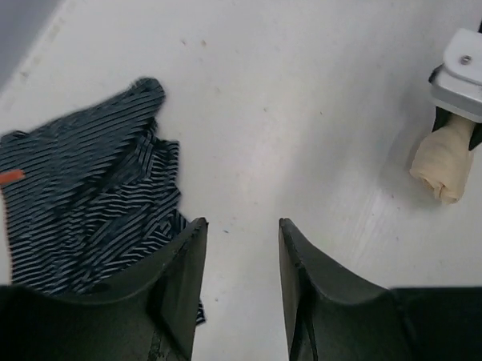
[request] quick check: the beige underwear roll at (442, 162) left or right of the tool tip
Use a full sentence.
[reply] The beige underwear roll at (442, 162) is positioned to the gripper's right.
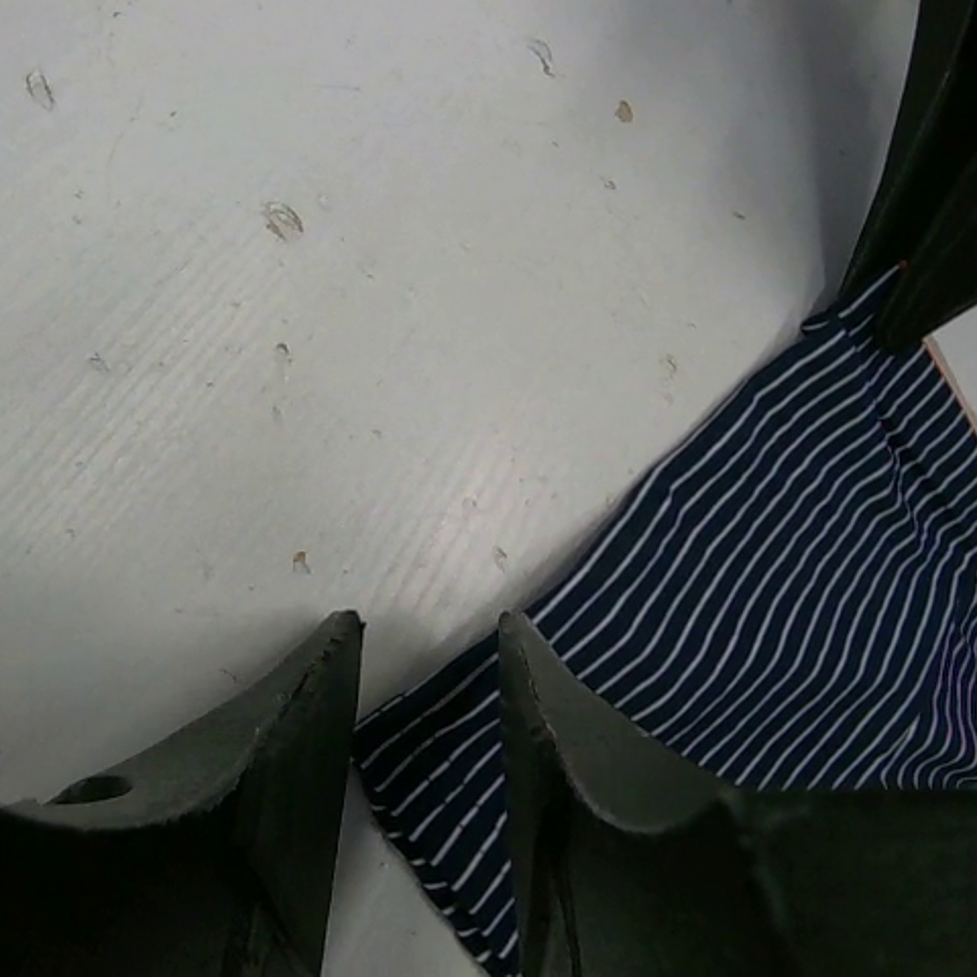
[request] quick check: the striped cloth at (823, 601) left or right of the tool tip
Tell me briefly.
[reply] The striped cloth is positioned to the gripper's right.
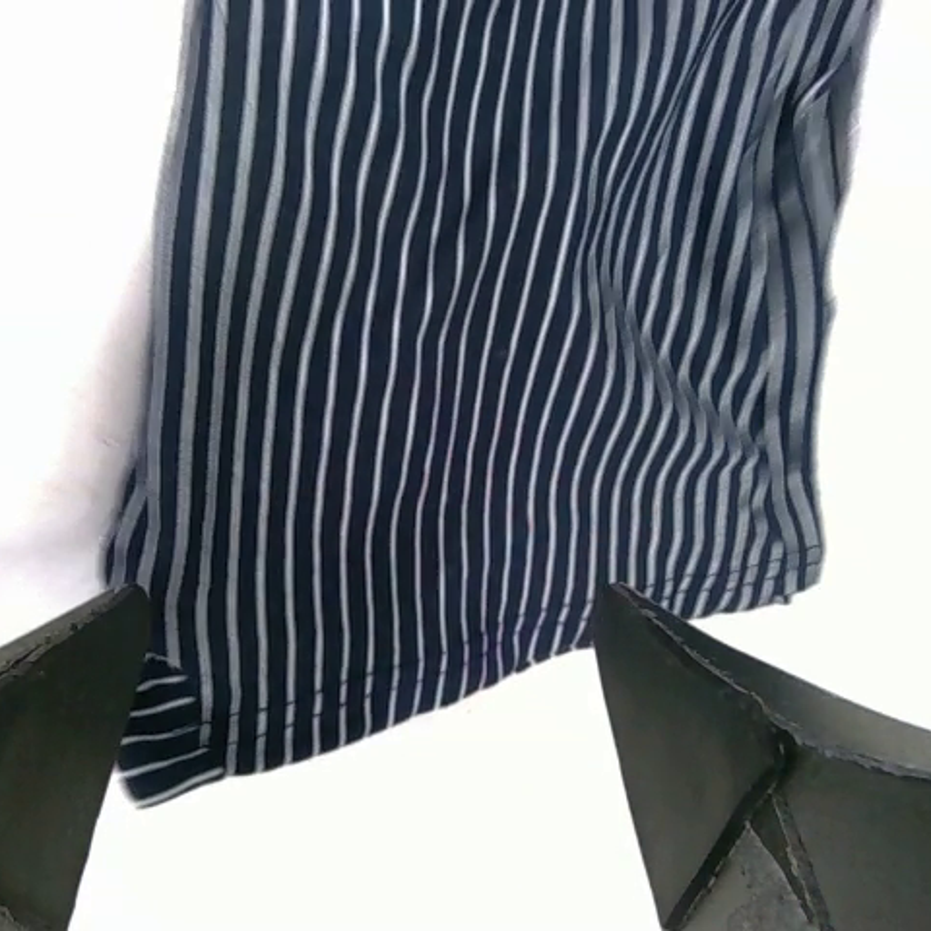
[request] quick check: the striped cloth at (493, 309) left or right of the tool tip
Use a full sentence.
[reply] The striped cloth at (493, 309) is positioned to the gripper's right.
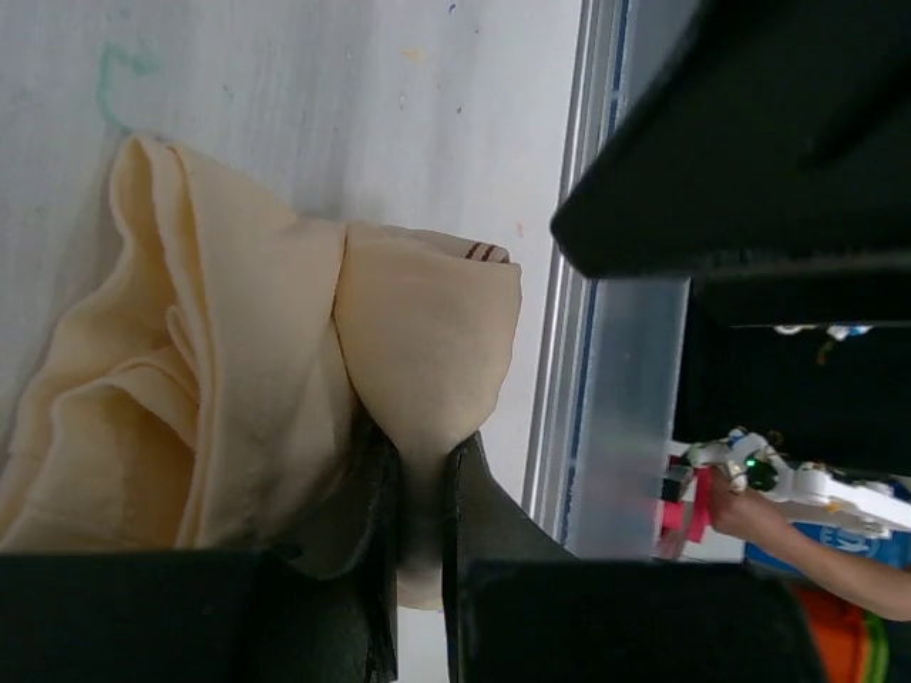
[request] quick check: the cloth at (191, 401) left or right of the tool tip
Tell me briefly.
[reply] The cloth at (191, 401) is positioned to the gripper's left.
